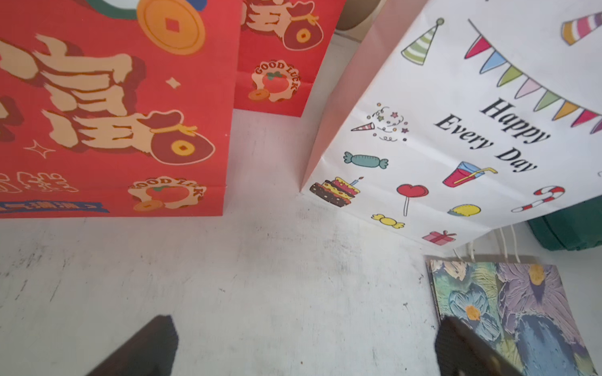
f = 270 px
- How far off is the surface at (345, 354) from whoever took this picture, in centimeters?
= 26.8
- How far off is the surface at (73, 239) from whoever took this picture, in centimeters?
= 24.4
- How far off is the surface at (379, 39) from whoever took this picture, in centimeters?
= 19.4
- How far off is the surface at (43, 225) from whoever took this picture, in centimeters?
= 24.3
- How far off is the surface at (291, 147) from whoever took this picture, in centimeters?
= 34.8
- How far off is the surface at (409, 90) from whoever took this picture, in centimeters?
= 17.9
